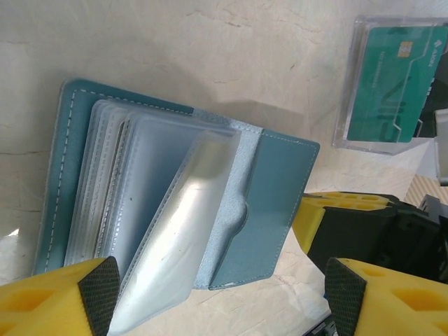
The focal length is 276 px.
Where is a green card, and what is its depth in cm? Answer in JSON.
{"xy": [393, 85], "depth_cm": 21.7}
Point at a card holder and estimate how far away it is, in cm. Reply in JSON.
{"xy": [279, 203], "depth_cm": 17.2}
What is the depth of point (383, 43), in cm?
20.6
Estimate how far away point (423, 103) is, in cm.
22.3
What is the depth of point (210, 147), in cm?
11.2
